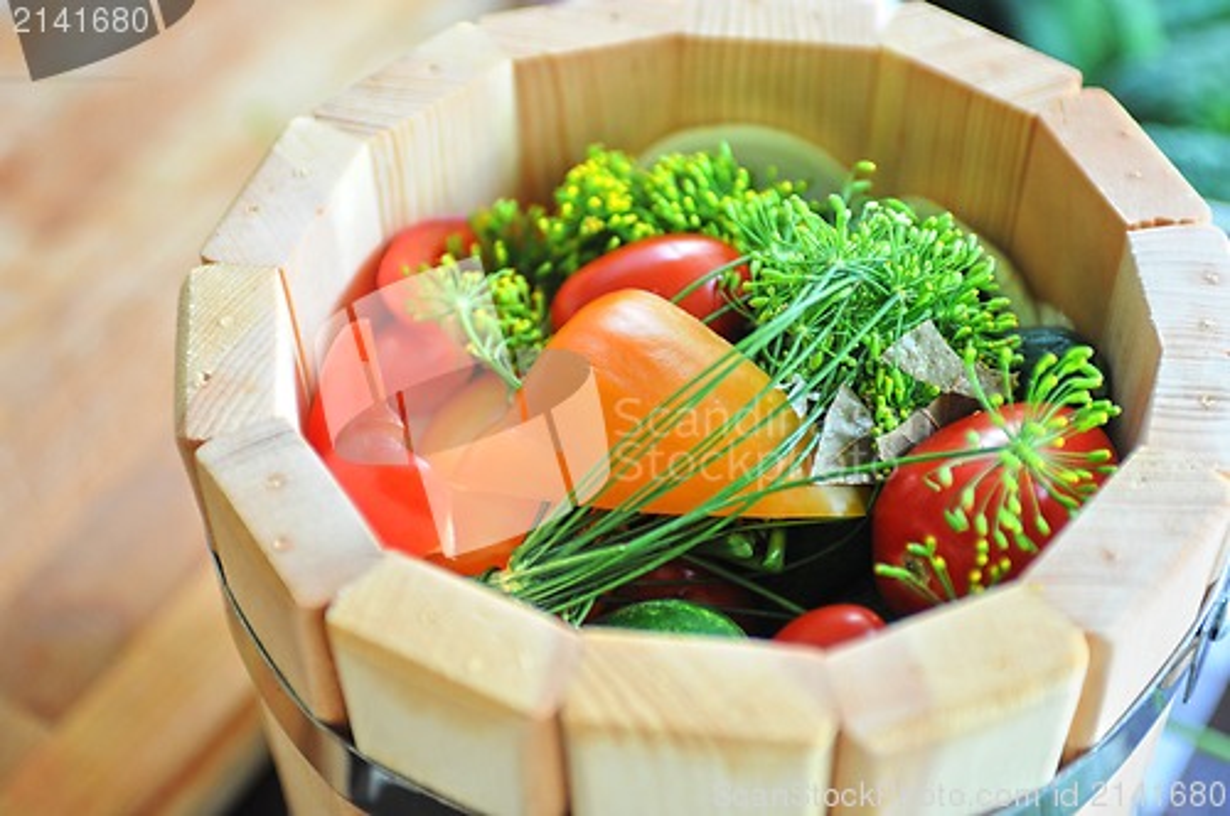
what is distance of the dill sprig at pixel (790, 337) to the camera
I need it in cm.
60.7 cm
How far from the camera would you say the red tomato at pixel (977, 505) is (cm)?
56.4 cm
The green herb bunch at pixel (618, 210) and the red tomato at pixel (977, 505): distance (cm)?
14.1 cm
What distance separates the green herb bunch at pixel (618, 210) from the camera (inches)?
25.5 in
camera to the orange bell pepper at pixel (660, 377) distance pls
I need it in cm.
58.7 cm
